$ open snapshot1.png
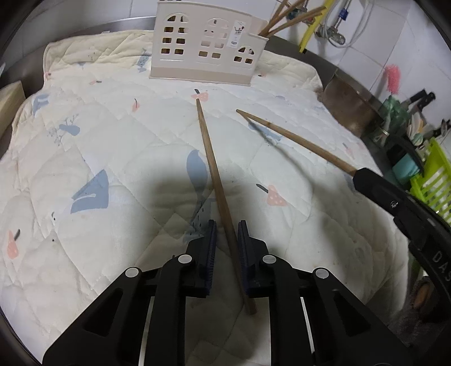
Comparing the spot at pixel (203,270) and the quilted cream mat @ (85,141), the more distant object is the quilted cream mat @ (85,141).
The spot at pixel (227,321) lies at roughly 8.7cm from the camera.
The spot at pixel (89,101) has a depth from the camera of 17.3cm.
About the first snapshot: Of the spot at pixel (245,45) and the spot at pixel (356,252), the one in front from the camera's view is the spot at pixel (356,252).
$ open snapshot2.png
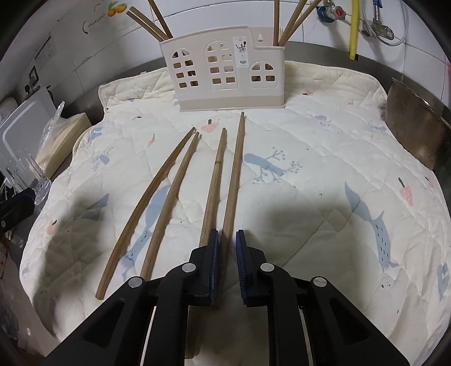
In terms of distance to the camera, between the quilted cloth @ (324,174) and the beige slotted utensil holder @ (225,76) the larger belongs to the beige slotted utensil holder.
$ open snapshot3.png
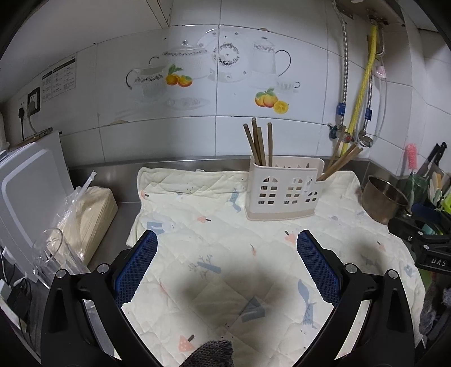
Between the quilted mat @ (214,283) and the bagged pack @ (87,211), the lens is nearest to the quilted mat.
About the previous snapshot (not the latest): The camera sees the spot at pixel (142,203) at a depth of 16.0cm.
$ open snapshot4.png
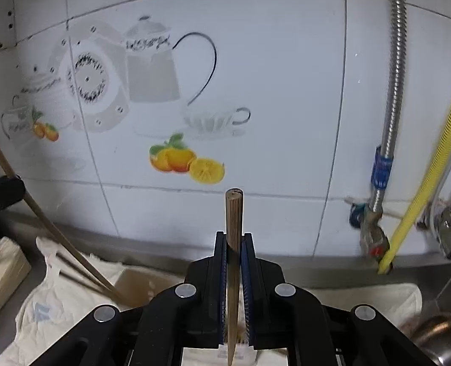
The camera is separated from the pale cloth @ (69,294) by 42.5cm.
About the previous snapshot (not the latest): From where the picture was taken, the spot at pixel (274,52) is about 34.9cm away.
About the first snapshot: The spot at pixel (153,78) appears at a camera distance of 23.9cm.
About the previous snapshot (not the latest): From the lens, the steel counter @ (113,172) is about 40.9cm away.
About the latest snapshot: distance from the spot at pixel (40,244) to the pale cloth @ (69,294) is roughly 11.9cm
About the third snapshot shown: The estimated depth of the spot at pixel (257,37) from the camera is 32.4cm.
